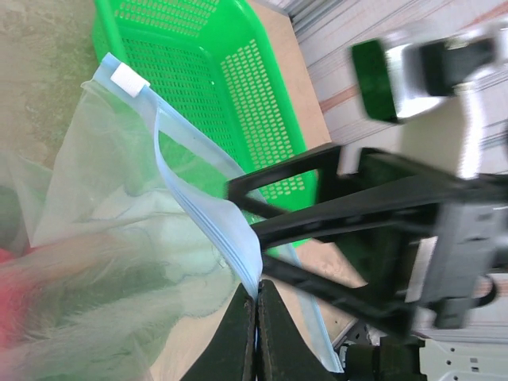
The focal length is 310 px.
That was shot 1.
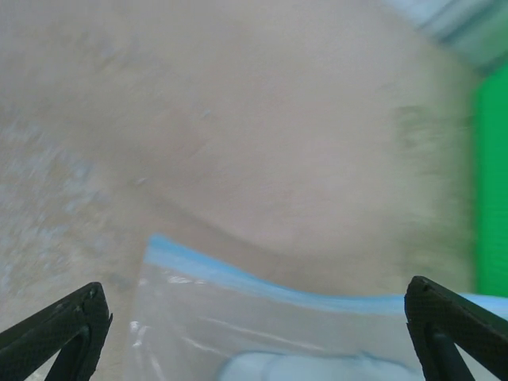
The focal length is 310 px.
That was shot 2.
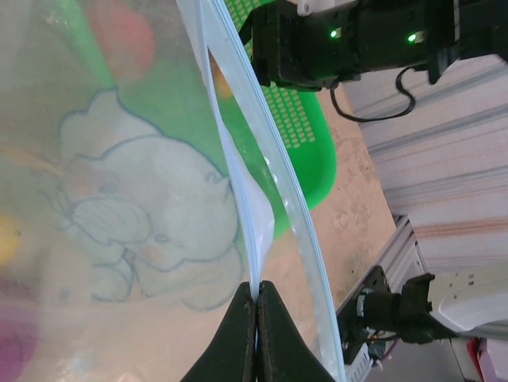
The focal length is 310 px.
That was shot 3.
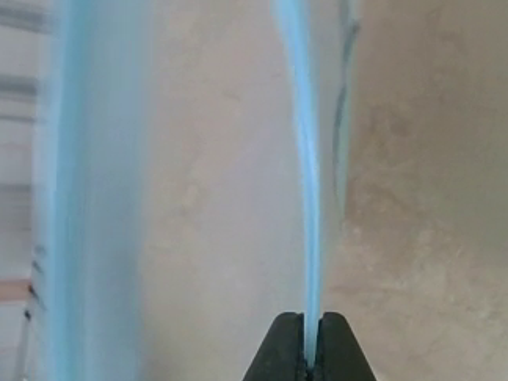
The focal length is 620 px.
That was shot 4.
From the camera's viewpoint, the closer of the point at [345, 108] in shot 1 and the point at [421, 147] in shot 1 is the point at [421, 147] in shot 1.
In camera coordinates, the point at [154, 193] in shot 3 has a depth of 29cm.
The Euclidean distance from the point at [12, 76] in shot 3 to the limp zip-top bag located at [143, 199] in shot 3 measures 15cm.
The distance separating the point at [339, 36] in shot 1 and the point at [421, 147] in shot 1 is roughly 73cm.
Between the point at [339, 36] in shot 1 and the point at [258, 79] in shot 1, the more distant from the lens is the point at [339, 36] in shot 1.
